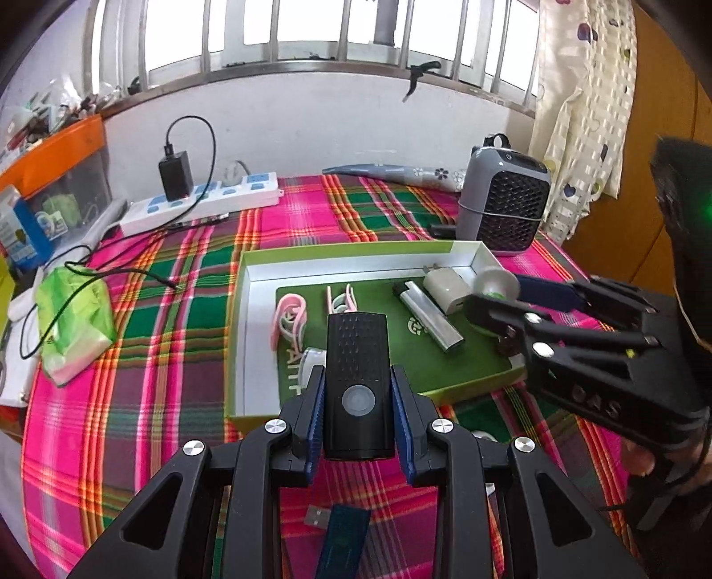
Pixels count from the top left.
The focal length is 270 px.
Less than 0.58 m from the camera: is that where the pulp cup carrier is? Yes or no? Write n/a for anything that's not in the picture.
n/a
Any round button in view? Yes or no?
yes
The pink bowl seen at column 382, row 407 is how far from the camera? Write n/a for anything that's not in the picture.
n/a
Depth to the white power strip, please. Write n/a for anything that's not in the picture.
0.317 m
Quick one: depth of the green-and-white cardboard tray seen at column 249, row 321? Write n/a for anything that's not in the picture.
0.212 m
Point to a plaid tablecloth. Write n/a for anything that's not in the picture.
column 147, row 392
